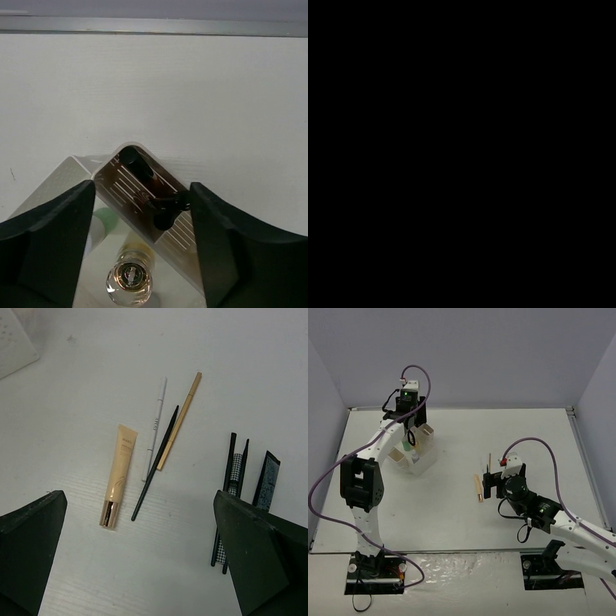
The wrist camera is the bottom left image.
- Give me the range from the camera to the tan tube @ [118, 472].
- approximately 29.7 cm
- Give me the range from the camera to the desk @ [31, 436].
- approximately 33.0 cm
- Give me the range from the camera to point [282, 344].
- approximately 37.1 cm
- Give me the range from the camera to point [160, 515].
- approximately 29.5 cm
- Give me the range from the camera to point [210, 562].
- approximately 27.9 cm
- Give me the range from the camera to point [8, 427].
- approximately 33.4 cm
